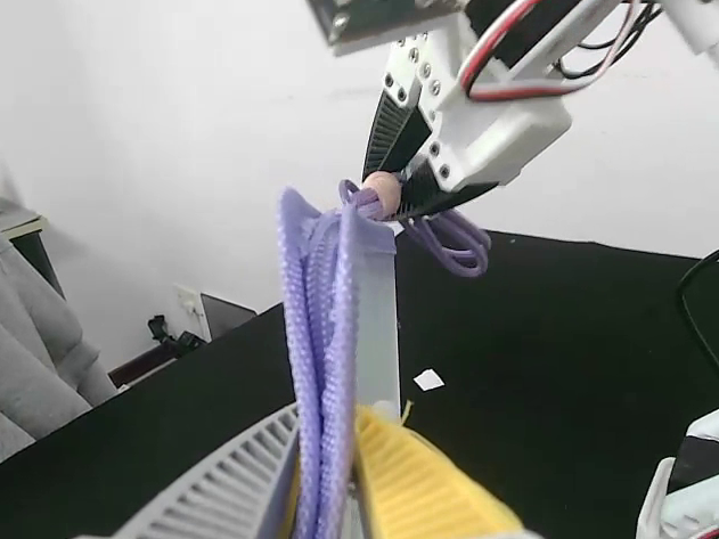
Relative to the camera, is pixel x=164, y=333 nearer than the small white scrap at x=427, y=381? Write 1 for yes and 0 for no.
0

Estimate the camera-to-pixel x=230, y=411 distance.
52.3 cm

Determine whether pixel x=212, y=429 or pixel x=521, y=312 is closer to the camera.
Pixel x=212, y=429

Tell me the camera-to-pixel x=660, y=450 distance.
41.0 cm

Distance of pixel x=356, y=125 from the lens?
103.1 cm

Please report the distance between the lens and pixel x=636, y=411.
45.1 cm

